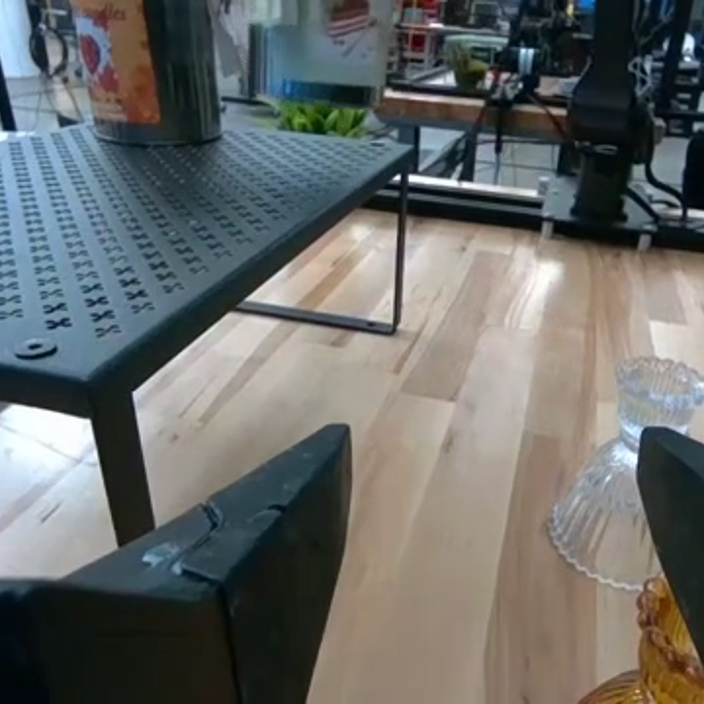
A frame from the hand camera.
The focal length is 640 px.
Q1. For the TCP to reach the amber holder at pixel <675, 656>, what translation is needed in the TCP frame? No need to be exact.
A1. Right 0.05 meters, down 0.07 meters, forward 0.03 meters

